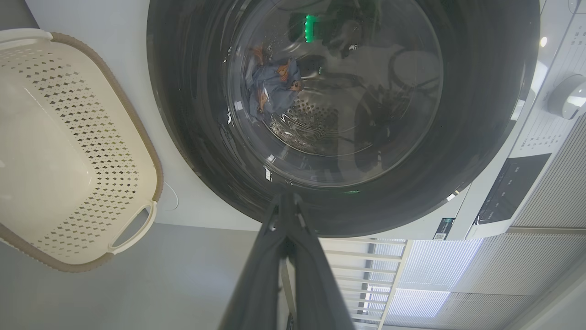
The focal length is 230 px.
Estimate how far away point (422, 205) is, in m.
0.34
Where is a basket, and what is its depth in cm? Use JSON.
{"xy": [82, 173], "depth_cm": 41.0}
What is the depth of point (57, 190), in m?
0.37
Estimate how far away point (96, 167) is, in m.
0.42
